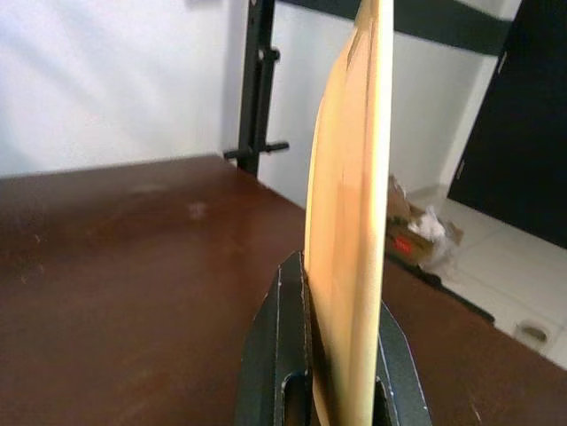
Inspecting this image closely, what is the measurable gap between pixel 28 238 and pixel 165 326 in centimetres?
19.2

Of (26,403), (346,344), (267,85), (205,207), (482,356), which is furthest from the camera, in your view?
(267,85)

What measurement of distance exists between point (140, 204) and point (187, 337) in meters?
0.231

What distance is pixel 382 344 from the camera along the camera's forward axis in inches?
2.82

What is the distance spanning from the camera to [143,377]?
0.233 metres

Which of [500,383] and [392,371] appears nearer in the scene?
[392,371]

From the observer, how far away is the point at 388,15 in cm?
6.3

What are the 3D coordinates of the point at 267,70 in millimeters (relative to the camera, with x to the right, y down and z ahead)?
(-51, -353, 904)

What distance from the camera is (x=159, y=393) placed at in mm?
223

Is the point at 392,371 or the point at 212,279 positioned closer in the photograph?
the point at 392,371

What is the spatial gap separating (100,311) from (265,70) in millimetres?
760

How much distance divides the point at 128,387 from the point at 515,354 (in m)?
0.300

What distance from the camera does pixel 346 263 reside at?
0.065 m

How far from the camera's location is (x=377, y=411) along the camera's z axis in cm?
6.3

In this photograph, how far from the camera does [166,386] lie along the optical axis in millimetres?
228

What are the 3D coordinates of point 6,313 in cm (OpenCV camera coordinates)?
(-21.1, 7.7, 26.5)

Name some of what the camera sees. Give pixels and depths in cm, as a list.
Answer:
- plate [350, 231]: 6.5 cm

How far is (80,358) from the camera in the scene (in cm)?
23.9
